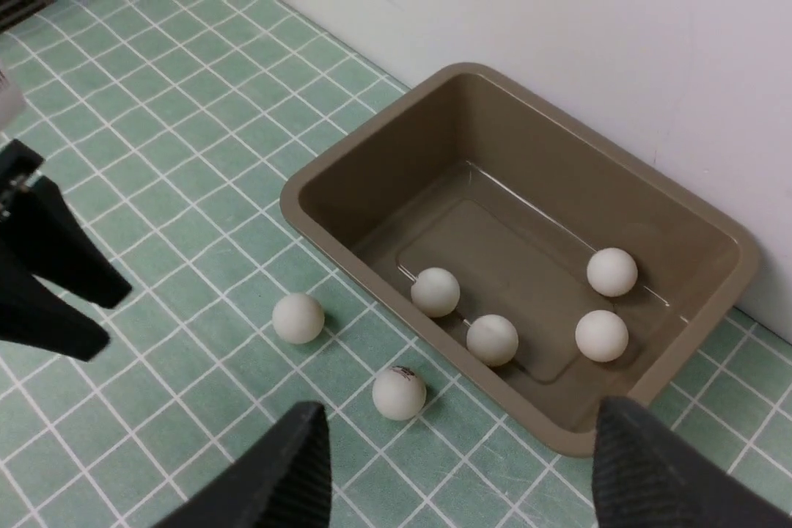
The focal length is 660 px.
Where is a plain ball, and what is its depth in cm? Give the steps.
Pixel: (611, 265)
Edges: (587, 272), (637, 272)
Size in pixels = 637 - 587 = 50 px
Real size: about 4.0 cm
Depth = focal length * real size / size in pixels = 660 * 4.0 / 50 = 52.8 cm
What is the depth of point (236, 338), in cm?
53.6
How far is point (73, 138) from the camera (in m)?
0.646
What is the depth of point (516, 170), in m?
0.602
